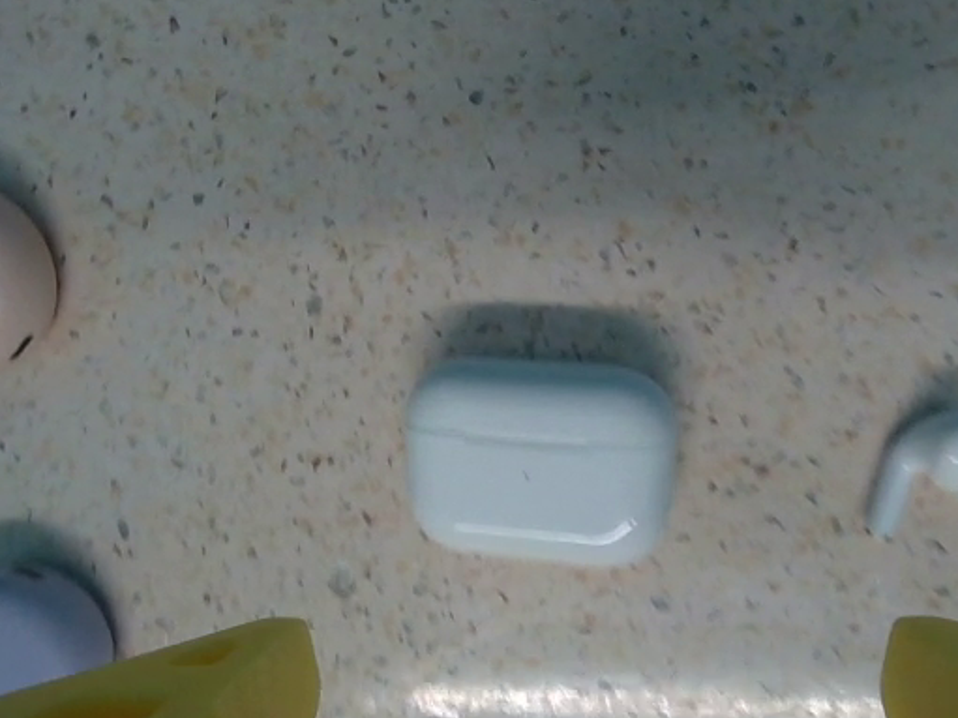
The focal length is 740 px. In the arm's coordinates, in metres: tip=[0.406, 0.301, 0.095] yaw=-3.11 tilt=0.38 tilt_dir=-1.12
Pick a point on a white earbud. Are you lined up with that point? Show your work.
White earbud: pixel (945, 445)
Spot straight below the gripper: (644, 515)
Offset right in the picture: about 0.059 m
Offset up in the picture: about 0.014 m
Picture right, in the arm's axes = (cos(yaw), sin(yaw)) = (cos(-3.11), sin(-3.11)) = (-1.000, -0.032)
Picture up, in the arm's axes = (-sin(yaw), cos(yaw)) = (0.032, -1.000)
Move = offset right * picture right + offset up * picture up = 0.059 * (-1.000, -0.032) + 0.014 * (0.032, -1.000) = (-0.059, -0.016) m
New position = tip + move = (0.406, 0.301) + (-0.059, -0.016) = (0.347, 0.285) m
Distance to move = sqrt((-0.059)^2 + (-0.016)^2) = 0.061 m
Lined up (within 0.02 m)? 0.061 >= 0.02, so no
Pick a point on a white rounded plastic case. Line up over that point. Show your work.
White rounded plastic case: pixel (540, 460)
Spot straight below the gripper: (644, 515)
Offset right in the picture: about -0.022 m
Offset up in the picture: about 0.012 m
Picture right, in the arm's axes = (cos(yaw), sin(yaw)) = (cos(-3.11), sin(-3.11)) = (-1.000, -0.032)
Picture up, in the arm's axes = (-sin(yaw), cos(yaw)) = (0.032, -1.000)
Move = offset right * picture right + offset up * picture up = -0.022 * (-1.000, -0.032) + 0.012 * (0.032, -1.000) = (0.022, -0.011) m
New position = tip + move = (0.406, 0.301) + (0.022, -0.011) = (0.428, 0.290) m
Distance to move = sqrt(0.022^2 + (-0.011)^2) = 0.025 m
Lined up before moving (within 0.02 m)? 0.025 >= 0.02, so no
